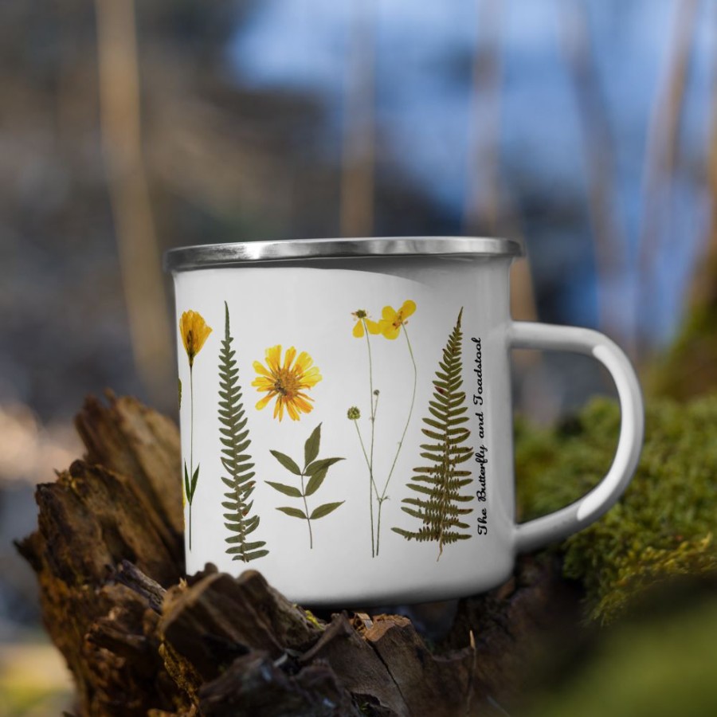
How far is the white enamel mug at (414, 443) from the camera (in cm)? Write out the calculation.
Edge pixels: (180, 419), (646, 419)
True size ≈ 9.9 cm
Size in the image = 646 − 180 = 466 px
Focal length ≈ 1750 px
Depth = focal length × true size / size in the image = 1750 × 9.9 / 466 = 37.2 cm
